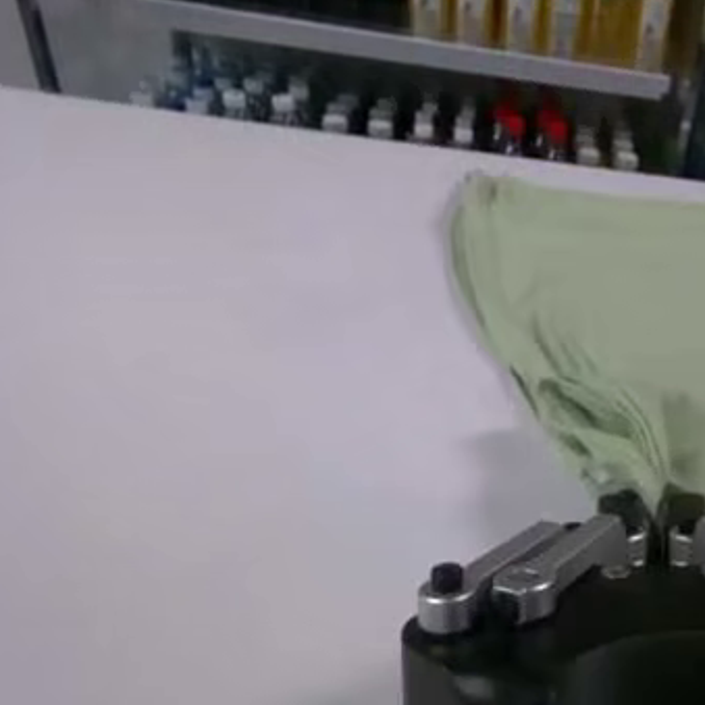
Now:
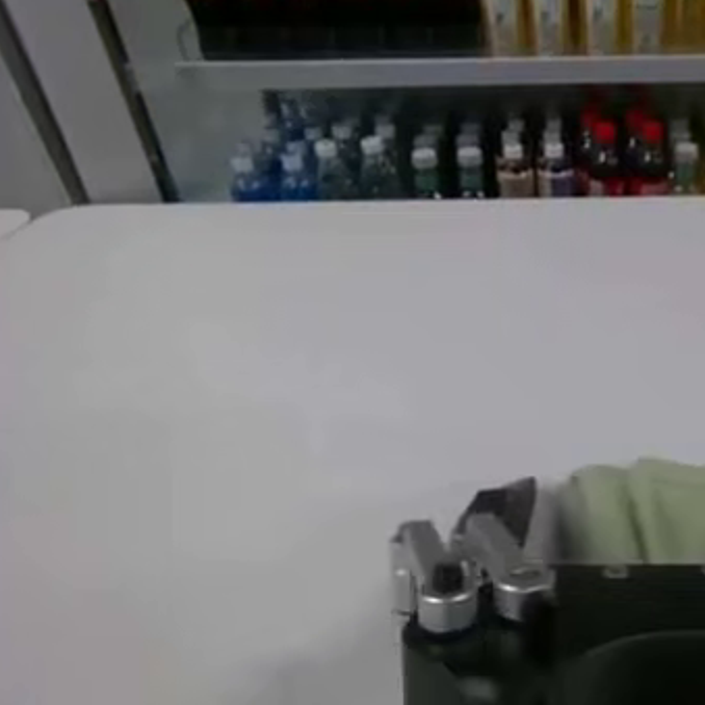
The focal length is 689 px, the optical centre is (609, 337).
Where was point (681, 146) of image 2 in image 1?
[584, 150]
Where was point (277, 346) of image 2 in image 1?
[158, 216]
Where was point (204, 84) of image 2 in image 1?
[110, 12]
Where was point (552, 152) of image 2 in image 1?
[462, 137]
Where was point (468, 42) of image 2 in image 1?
[393, 21]
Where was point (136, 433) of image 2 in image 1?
[14, 260]
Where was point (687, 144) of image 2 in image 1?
[590, 149]
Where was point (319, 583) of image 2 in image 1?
[168, 375]
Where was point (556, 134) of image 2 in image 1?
[468, 121]
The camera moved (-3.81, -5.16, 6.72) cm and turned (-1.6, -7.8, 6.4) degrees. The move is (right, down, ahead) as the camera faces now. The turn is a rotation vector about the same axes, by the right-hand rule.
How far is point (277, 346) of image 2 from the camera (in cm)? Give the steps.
Match in image 1: (158, 216)
Lens distortion: small
With the camera's turn undone = (158, 216) rotated by (1.6, 7.8, -6.4) degrees = (269, 248)
Disparity in y = 248 − 346 = -98 px
Pixels from centre = 248 − 337 = -89 px
Depth = (focal length × move down − pixels from centre × move ahead) / disparity = (689 × (-5.16) − (-89) × 6.72) / (-98) = (-3555.24 − (-598.08)) / (-98) = -2957.16 / (-98) = 30.2 cm
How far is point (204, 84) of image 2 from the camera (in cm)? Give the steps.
Match in image 1: (110, 12)
Lens distortion: too large to triangulate
Depth by eye ≈ 103.2 cm
